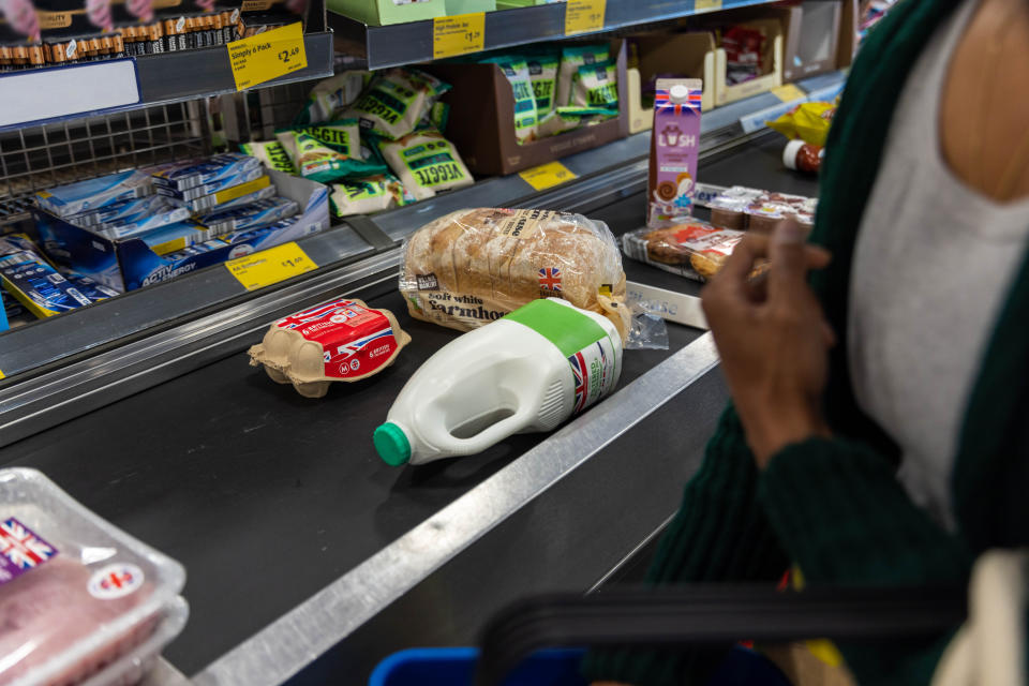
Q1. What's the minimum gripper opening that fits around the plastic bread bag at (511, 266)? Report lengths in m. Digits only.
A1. 0.11

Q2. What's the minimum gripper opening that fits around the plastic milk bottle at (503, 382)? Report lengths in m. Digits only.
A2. 0.11

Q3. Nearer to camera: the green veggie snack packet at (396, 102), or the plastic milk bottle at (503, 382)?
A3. plastic milk bottle

